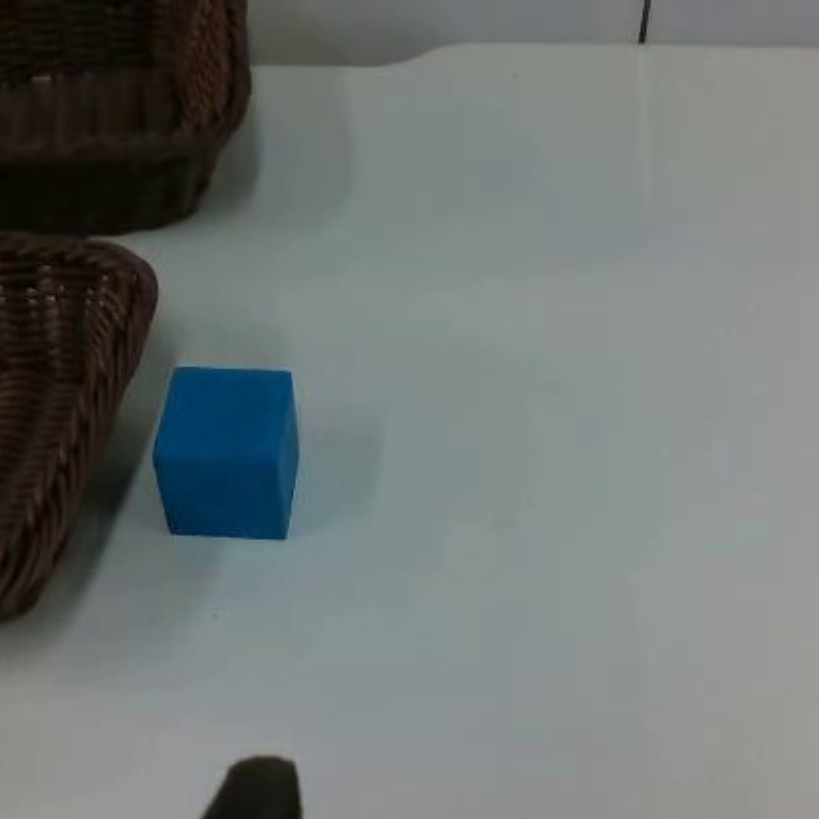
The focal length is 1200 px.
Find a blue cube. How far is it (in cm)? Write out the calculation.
Location: (225, 453)
Edge pixels: (222, 536), (229, 367)
Size in pixels = √((229 − 222)² + (536 − 367)²) = 169 px
True size ≈ 6.9 cm
Distance from the camera = focal length × true size / size in pixels = 1200 × 6.9 / 169 = 49.0 cm
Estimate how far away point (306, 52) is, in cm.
74.5
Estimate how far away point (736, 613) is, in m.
0.462
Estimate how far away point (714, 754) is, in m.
0.425
